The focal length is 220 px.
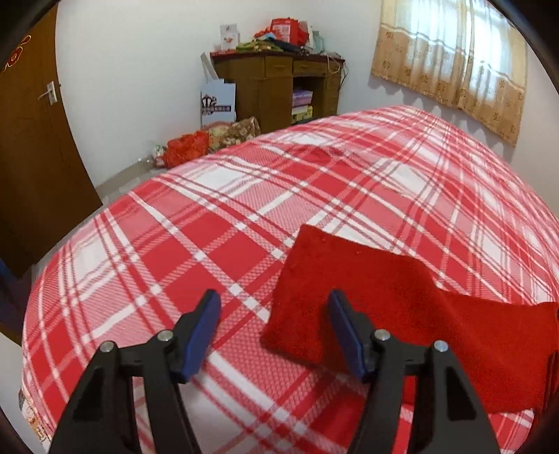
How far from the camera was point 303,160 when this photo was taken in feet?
0.797

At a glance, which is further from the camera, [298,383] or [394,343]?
[298,383]

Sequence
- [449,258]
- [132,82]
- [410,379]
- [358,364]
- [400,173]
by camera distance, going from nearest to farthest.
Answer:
1. [358,364]
2. [410,379]
3. [449,258]
4. [400,173]
5. [132,82]

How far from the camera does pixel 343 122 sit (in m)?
0.387

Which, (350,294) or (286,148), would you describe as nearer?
(350,294)

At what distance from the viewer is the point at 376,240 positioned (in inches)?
6.62

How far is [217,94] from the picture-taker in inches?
51.78

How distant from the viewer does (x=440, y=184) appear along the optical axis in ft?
0.793

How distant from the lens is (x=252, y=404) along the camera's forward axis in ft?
0.290

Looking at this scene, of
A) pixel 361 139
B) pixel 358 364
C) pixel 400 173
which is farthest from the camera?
pixel 361 139

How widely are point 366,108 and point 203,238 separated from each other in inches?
88.42

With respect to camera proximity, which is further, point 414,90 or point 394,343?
point 414,90

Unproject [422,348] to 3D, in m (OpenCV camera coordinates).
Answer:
(0.063, 0.046, 0.065)

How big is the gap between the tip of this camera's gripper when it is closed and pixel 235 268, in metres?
0.034

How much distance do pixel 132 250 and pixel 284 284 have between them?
0.129 meters

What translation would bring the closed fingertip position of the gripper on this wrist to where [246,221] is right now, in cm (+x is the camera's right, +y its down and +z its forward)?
(-2.2, -4.9, 4.5)

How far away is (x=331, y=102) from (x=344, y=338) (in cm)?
222.7

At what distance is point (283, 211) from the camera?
0.607 feet

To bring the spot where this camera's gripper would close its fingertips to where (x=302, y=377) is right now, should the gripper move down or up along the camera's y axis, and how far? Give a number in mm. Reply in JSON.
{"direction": "down", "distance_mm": 42}

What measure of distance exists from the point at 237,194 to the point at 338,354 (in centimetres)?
16.2

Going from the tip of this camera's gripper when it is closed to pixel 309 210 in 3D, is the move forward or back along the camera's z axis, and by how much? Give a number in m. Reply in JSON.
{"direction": "forward", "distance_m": 0.056}

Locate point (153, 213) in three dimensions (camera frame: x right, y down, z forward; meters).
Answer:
(-0.116, -0.025, 0.184)

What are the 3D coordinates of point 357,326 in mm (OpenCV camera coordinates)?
(36, 37, 81)

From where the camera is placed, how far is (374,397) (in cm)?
4.5

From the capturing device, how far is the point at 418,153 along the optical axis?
0.987 ft

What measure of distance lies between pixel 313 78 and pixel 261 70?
2.403ft

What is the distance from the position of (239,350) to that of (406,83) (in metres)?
2.154
